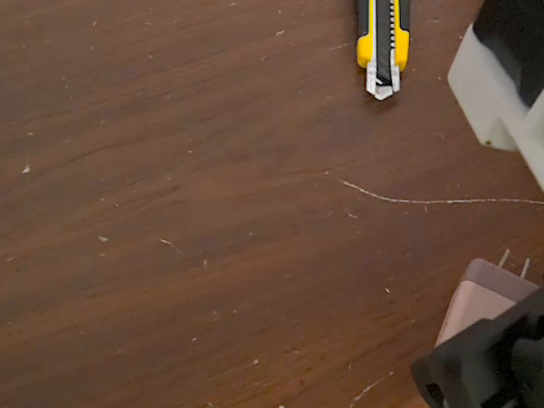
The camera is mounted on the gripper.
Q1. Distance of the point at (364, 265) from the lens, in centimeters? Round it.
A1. 28 centimeters.

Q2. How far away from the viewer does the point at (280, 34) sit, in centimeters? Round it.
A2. 35 centimeters.

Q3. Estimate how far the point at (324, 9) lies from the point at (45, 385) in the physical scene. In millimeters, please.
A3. 248 millimeters.

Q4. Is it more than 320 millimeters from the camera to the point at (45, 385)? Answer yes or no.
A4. No.

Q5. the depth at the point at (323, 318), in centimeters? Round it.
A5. 26 centimeters.

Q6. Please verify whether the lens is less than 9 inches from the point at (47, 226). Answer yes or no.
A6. No.

